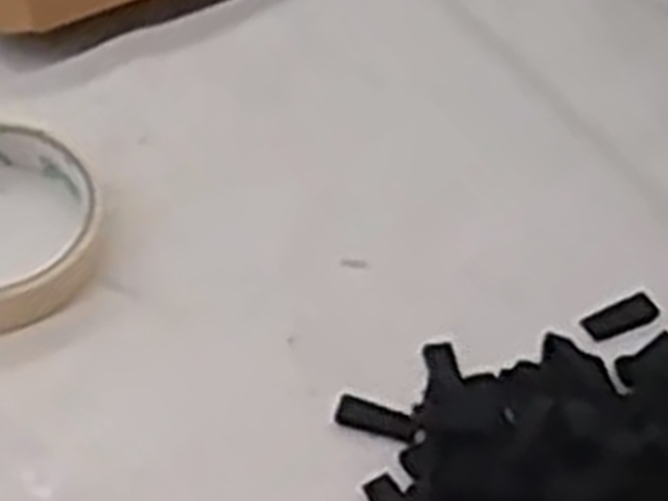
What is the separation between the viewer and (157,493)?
43.6cm

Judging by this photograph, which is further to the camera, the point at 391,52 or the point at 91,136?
the point at 391,52

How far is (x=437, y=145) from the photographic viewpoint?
545 mm

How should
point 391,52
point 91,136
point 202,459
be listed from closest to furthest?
point 202,459 < point 91,136 < point 391,52

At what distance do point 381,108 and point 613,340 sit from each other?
5.21 inches

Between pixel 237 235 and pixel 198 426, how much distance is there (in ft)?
0.262

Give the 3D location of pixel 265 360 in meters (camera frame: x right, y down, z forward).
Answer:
(-0.023, 0.036, 0.471)

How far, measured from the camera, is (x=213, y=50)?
567 millimetres

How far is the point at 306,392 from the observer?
46.5 cm

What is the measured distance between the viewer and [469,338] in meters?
0.483

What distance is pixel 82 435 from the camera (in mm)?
447

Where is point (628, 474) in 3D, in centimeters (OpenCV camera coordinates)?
(8.6, 6.6, 42.9)

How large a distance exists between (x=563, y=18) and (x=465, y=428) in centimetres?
23.5

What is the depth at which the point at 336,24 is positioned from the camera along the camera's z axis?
591mm

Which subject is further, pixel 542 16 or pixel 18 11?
pixel 542 16

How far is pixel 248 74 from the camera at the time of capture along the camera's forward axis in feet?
1.838

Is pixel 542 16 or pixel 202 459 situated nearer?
pixel 202 459

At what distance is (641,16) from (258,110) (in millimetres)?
189

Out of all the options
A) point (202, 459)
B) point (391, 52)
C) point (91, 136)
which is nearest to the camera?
point (202, 459)

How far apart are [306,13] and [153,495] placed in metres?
0.239

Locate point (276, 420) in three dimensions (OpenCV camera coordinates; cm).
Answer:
(-1.9, 5.5, 45.7)

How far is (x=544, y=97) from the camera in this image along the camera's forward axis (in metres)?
0.575

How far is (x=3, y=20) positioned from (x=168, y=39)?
0.067m
